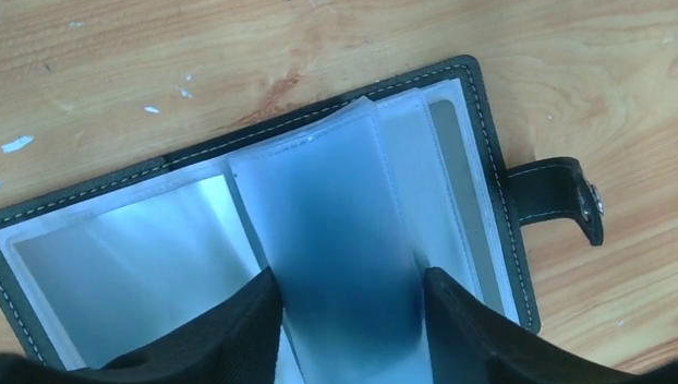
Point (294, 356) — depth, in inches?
It's 5.9 in away.

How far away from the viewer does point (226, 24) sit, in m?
It's 0.142 m away.

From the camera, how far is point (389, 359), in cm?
Roughly 13.4 cm from the viewpoint.

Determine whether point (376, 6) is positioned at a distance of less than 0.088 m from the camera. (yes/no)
No

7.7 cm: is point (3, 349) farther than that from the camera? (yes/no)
Yes

